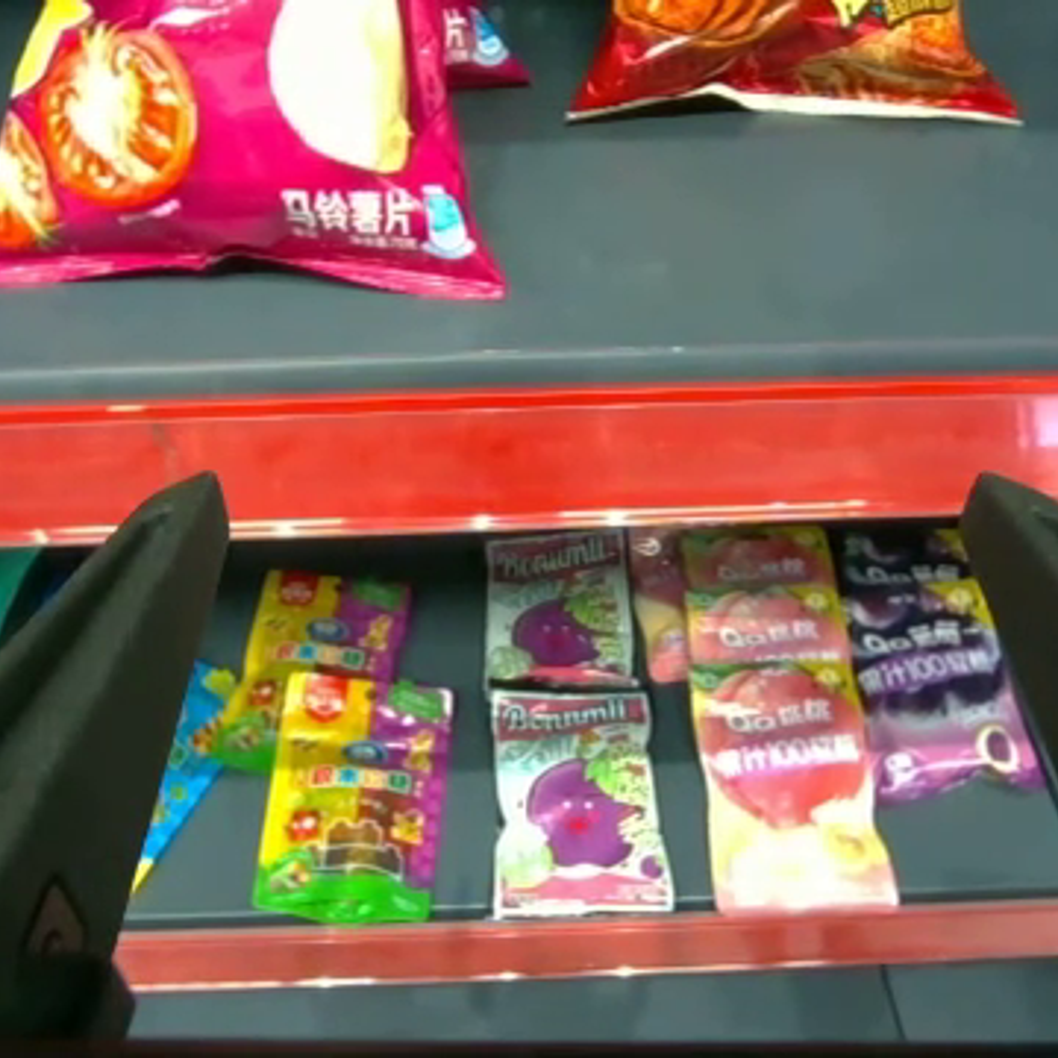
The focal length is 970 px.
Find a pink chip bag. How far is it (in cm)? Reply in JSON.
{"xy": [224, 130], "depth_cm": 26.1}
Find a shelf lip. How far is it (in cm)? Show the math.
Position in the image: (454, 459)
Edges: (526, 388), (530, 526)
Size in pixels = √((530 − 526)² + (526 − 388)²) = 138 px
Actual size ≈ 3.9 cm
Depth = focal length × actual size ÷ size in pixels = 970 × 3.9 ÷ 138 = 27.4 cm
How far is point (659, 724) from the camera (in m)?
0.657
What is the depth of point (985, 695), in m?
0.656
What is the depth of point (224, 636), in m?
0.721
